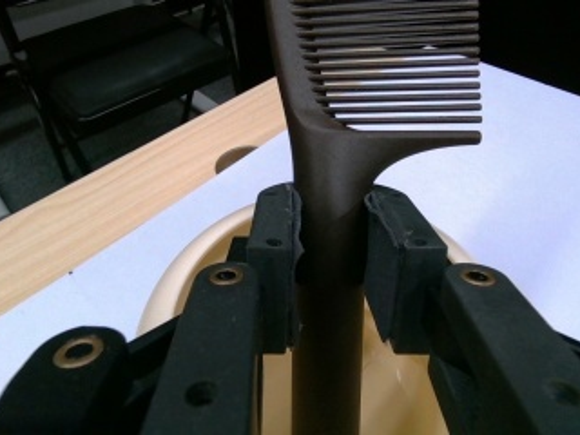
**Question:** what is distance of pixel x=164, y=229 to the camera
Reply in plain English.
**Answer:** 24.9 cm.

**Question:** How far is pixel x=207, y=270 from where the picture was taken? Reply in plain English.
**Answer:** 7.6 cm, roughly.

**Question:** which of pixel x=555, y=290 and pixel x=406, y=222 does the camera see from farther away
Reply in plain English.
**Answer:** Pixel x=555, y=290 is deeper.

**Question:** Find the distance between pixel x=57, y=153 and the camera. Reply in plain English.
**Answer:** The depth is 108.1 cm.

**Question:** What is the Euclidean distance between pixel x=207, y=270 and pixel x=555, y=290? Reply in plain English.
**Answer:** Just about 21.4 cm.

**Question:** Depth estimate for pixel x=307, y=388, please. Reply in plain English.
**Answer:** About 10.6 cm from the camera.

